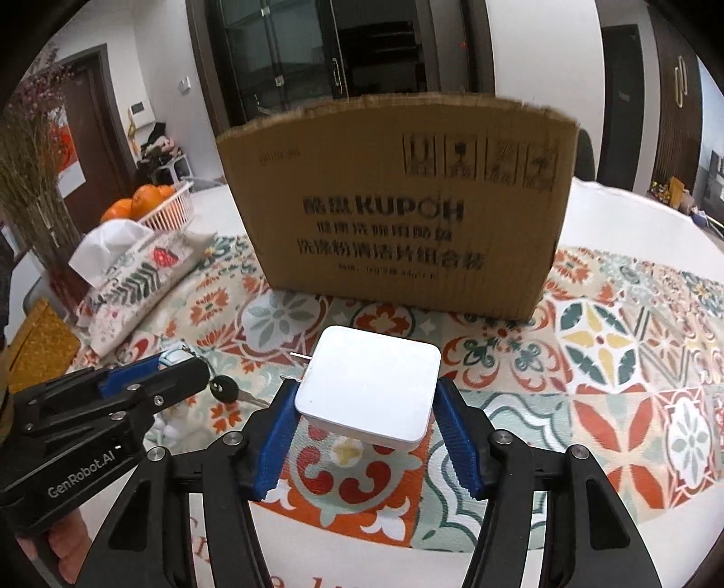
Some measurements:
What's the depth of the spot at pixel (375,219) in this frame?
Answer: Depth: 165 millimeters.
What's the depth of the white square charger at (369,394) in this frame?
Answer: Depth: 100 millimeters.
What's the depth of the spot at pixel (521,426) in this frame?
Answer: Depth: 137 millimeters.
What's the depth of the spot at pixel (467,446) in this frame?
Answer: Depth: 71 millimeters.
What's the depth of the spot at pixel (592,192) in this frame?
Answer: Depth: 362 millimeters.
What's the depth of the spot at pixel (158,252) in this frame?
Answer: Depth: 269 millimeters.
